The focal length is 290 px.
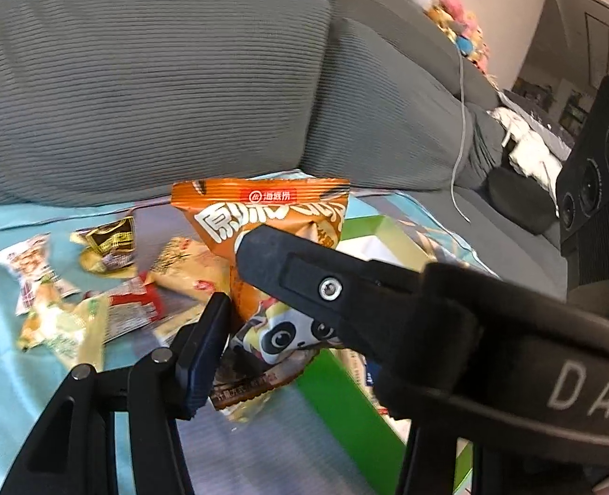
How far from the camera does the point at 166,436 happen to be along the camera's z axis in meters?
0.047

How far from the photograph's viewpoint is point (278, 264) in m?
0.071

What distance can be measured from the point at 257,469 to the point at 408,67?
70.7 cm

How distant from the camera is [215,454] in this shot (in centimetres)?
16.7

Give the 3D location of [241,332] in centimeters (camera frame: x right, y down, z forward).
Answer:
(-2.1, 2.9, 9.5)

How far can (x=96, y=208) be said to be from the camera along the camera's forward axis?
12.31 inches

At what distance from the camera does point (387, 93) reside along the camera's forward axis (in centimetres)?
49.4

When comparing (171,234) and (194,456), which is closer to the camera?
(194,456)

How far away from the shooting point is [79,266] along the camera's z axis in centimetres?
24.3

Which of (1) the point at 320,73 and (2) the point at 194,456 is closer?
(2) the point at 194,456

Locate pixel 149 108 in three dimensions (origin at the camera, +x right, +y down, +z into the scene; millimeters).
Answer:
(-189, -166, 284)

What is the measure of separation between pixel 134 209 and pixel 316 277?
361 millimetres

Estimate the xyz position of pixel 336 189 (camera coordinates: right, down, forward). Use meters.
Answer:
(0.014, -0.025, 0.121)

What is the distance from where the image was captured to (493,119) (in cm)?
97.5

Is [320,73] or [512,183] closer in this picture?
[320,73]

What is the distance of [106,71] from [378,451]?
44.7cm

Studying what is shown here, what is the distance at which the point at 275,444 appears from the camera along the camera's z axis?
18.7 centimetres

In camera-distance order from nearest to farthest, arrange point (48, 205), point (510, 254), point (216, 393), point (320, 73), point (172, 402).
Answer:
1. point (172, 402)
2. point (216, 393)
3. point (48, 205)
4. point (320, 73)
5. point (510, 254)

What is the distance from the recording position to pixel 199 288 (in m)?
0.248

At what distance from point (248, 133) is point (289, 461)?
404 millimetres

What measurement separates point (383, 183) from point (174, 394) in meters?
0.632

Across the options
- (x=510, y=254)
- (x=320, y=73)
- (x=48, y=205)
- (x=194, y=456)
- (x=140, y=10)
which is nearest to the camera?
(x=194, y=456)

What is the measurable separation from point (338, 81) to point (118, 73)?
37.1cm
